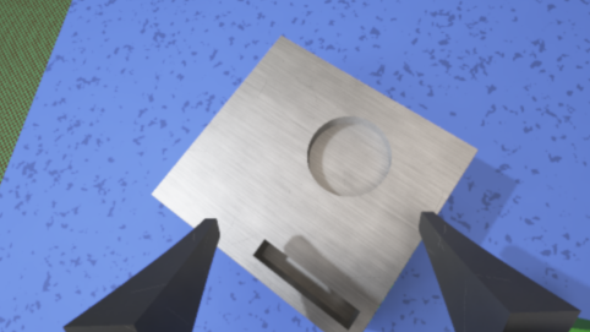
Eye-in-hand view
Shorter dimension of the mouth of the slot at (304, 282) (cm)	1
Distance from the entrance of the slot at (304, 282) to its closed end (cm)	2
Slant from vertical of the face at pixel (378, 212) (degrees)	90
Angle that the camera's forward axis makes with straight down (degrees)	18
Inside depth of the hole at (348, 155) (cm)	1
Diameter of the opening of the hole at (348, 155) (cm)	5
